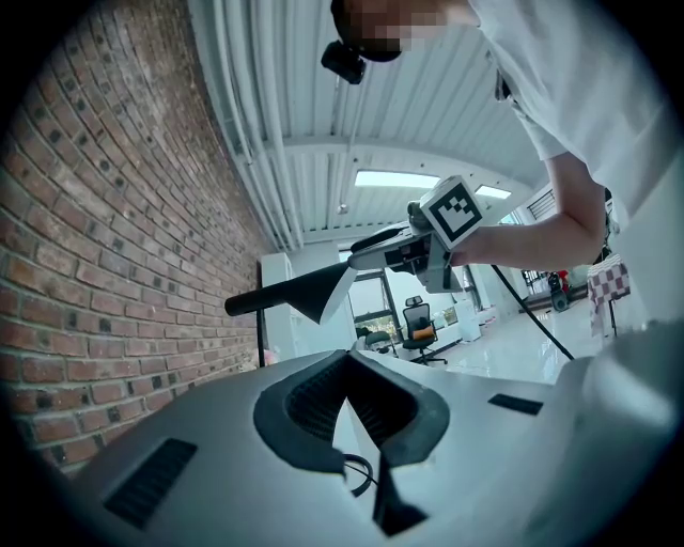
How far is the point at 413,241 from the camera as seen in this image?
195mm

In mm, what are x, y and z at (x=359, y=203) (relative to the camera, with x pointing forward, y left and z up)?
(2726, -322, 1194)

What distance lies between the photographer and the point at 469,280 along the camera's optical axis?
11.841ft

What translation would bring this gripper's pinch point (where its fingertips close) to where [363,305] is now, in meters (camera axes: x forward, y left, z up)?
(3.101, -0.447, -0.643)

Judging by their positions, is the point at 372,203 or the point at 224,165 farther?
the point at 372,203

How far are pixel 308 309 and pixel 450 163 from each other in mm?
2656

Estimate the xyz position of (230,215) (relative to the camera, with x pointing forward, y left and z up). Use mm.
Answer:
(1095, 879, 440)

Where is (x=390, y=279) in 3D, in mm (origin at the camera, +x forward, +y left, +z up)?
(3431, -1072, -188)

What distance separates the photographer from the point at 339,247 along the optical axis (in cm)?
333.0

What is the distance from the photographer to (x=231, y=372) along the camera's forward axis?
0.764m

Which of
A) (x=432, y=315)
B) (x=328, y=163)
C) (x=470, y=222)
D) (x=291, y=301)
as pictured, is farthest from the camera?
(x=432, y=315)

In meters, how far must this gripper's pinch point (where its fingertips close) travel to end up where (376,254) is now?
0.137

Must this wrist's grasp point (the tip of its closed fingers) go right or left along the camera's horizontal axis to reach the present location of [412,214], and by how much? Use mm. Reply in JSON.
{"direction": "right", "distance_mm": 101}

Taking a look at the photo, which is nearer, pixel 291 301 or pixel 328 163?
pixel 291 301

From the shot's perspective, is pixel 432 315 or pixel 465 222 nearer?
pixel 465 222

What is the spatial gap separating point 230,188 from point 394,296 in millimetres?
3261

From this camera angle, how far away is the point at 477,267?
3.600 m

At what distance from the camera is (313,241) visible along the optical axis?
320.8cm

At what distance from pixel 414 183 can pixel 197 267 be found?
235.0 centimetres

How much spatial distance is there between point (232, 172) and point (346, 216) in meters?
2.173

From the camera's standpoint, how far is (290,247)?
289.6 cm

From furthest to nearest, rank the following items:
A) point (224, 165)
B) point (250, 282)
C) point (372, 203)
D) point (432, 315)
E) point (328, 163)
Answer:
point (432, 315) > point (372, 203) > point (328, 163) > point (250, 282) > point (224, 165)

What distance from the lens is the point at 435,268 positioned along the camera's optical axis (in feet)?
0.641

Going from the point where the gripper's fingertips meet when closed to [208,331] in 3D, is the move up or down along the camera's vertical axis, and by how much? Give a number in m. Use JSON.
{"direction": "down", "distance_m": 0.265}

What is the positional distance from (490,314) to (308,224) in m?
4.626

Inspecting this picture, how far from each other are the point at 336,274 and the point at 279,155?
58.55 inches

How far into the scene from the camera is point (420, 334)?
7.965ft
